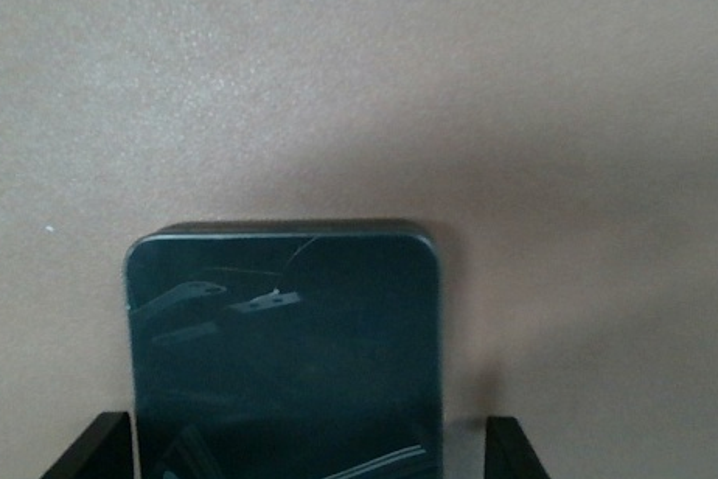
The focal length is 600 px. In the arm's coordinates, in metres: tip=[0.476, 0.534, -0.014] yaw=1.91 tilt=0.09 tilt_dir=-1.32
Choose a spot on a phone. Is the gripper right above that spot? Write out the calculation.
Phone: at (285, 395)
Going straight down, the gripper lands at: (314, 431)
Gap right in the image ≈ -0.003 m
Gap up in the image ≈ 0.019 m
Image right, in the arm's axes = (cos(yaw), sin(yaw)) = (cos(1.91), sin(1.91)) = (-0.333, 0.943)
Image up, in the arm's axes = (-sin(yaw), cos(yaw)) = (-0.943, -0.333)
Move = gap right × image right + gap up × image up = -0.003 × (-0.333, 0.943) + 0.019 × (-0.943, -0.333) = (-0.017, -0.009) m
New position = tip + move = (0.476, 0.534) + (-0.017, -0.009) = (0.459, 0.525) m
Length of the move = √((-0.017)² + (-0.009)²) = 0.019 m
Lined up (within 0.02 m)? 0.019 < 0.02, so yes
